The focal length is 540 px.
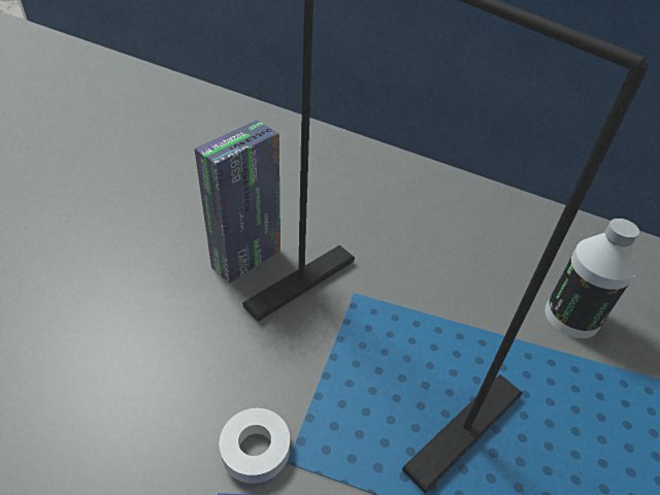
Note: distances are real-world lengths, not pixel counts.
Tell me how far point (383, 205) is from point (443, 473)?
0.410m

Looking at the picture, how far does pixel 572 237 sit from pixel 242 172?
495 millimetres

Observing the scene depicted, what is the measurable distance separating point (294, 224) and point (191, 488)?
1.255 ft

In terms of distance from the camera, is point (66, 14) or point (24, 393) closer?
point (24, 393)

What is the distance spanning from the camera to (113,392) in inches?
22.56

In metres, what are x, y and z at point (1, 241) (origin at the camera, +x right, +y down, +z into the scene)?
(-0.437, -0.008, 0.721)

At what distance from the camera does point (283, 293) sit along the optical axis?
0.665 meters

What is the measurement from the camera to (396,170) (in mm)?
884

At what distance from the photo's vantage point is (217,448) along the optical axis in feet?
1.759

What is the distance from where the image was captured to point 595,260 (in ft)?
1.936

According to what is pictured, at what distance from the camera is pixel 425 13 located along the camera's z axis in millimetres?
878

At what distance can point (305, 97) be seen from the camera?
0.505 meters

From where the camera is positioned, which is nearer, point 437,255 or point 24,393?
point 24,393

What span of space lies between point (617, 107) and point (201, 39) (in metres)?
1.013

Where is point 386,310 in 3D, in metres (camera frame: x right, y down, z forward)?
(0.070, 0.079, 0.670)

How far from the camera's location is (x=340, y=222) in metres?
0.786
